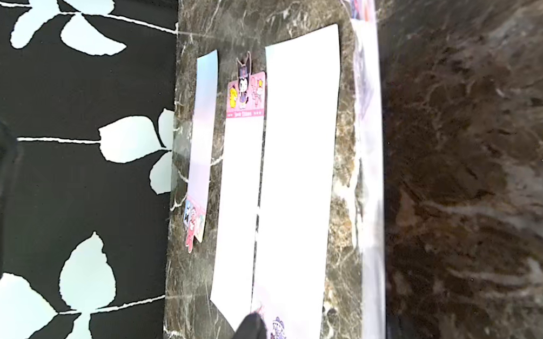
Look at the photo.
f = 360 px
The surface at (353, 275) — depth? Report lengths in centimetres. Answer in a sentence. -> The photo places the surface at (353, 275) at a depth of 18.9 centimetres.
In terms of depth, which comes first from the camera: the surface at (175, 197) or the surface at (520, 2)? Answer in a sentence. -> Depth-wise, of the surface at (175, 197) and the surface at (520, 2), the nearer is the surface at (520, 2).
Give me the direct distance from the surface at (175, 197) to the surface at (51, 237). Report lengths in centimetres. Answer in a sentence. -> The actual distance between the surface at (175, 197) and the surface at (51, 237) is close to 19.5 centimetres.
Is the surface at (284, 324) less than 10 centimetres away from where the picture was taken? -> no
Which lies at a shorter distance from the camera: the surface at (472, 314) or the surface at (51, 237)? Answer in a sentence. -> Of the surface at (472, 314) and the surface at (51, 237), the lower depth value goes to the surface at (472, 314).
